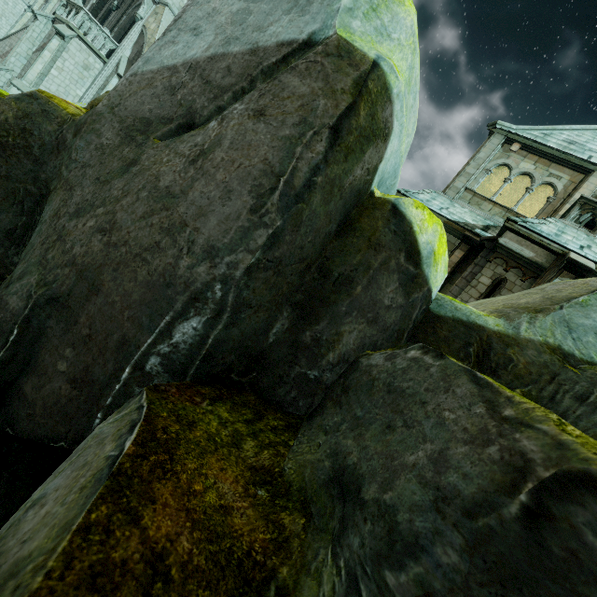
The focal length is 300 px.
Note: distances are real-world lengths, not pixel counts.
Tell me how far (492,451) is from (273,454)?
2.94 ft

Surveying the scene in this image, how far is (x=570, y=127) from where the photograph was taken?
1522 cm

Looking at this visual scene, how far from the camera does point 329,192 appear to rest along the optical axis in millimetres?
1893

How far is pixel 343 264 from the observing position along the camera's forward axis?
209cm

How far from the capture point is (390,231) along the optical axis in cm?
217

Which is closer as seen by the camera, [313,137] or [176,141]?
[313,137]

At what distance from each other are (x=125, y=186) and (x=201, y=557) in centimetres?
202

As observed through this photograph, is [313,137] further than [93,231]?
No

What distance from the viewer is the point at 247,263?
65.1 inches

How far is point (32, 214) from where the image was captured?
7.97 ft

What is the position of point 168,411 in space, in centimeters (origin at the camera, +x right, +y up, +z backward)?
(-55, -48, -127)

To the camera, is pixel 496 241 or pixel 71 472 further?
pixel 496 241

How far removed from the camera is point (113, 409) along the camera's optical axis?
1709 millimetres

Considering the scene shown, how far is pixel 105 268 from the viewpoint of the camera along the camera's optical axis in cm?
180

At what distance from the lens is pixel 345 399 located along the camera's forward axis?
5.59 ft

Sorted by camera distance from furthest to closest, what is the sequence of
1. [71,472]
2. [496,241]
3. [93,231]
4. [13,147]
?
[496,241] → [13,147] → [93,231] → [71,472]

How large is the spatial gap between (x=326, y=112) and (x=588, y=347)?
8.22 ft

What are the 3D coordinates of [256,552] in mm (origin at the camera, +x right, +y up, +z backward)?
(-128, -783, -920)

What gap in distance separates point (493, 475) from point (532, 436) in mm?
147

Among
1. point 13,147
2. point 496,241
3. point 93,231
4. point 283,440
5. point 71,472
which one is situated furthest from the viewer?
point 496,241

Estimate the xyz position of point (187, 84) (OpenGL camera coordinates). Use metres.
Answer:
(-0.83, 1.59, -2.22)

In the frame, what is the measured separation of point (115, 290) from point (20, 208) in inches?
58.9

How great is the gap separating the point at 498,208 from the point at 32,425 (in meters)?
16.9
